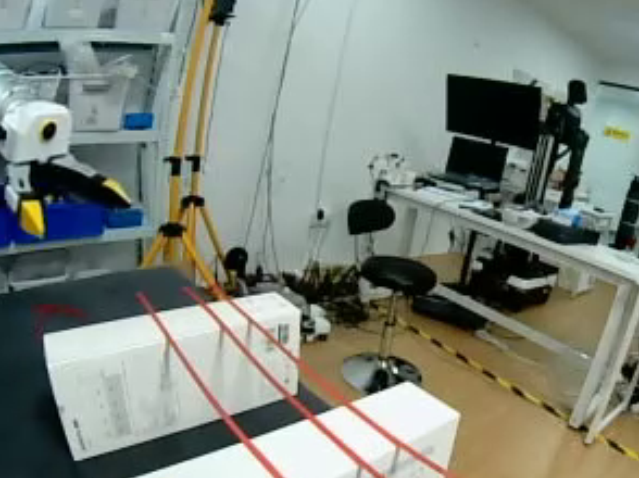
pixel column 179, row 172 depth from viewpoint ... 192.0 cm
